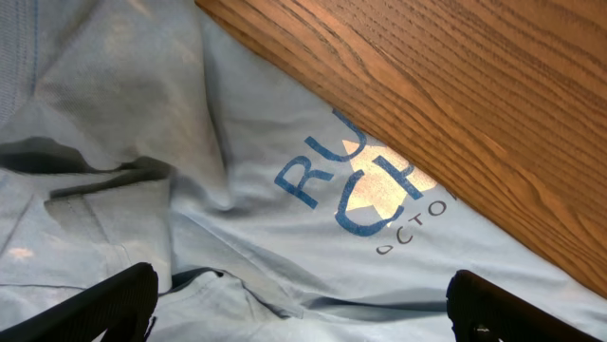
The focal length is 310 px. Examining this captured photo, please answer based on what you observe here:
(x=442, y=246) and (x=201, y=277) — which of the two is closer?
(x=201, y=277)

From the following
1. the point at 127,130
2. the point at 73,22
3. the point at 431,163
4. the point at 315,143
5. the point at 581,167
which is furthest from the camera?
the point at 581,167

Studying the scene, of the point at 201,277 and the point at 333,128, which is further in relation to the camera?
the point at 201,277

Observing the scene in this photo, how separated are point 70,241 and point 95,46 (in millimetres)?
124

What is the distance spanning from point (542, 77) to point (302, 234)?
0.195 metres

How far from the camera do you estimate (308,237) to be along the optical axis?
0.232 m

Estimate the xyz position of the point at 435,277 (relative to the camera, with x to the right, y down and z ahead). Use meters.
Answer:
(0.119, 0.096, 0.278)

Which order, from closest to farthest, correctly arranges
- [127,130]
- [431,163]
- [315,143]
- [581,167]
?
[127,130]
[315,143]
[431,163]
[581,167]

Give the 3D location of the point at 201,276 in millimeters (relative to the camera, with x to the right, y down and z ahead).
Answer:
(-76, 77, 225)

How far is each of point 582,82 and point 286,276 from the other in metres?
0.255

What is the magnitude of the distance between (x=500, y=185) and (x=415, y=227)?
0.074 metres

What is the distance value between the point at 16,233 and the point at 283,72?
0.616 feet

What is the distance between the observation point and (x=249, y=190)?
0.202 metres

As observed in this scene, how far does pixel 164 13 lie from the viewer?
0.484 feet

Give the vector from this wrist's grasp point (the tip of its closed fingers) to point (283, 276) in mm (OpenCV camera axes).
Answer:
(-17, 51, 152)

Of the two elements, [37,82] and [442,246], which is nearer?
[37,82]

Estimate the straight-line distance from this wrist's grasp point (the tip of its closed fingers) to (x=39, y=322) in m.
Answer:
0.062

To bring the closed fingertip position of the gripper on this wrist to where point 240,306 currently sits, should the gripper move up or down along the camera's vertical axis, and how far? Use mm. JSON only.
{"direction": "down", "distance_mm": 73}

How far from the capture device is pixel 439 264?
0.891ft

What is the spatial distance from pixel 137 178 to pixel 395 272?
21.6 centimetres

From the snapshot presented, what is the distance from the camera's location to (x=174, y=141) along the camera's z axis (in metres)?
0.176

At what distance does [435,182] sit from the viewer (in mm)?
229

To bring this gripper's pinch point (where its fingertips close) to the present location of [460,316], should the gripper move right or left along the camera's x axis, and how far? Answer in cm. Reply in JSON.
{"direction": "right", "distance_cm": 4.6}

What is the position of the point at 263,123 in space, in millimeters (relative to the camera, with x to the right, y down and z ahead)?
(-25, -29, 182)

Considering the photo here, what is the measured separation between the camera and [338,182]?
213 mm

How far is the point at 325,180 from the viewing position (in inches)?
8.25

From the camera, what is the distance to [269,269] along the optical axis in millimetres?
240
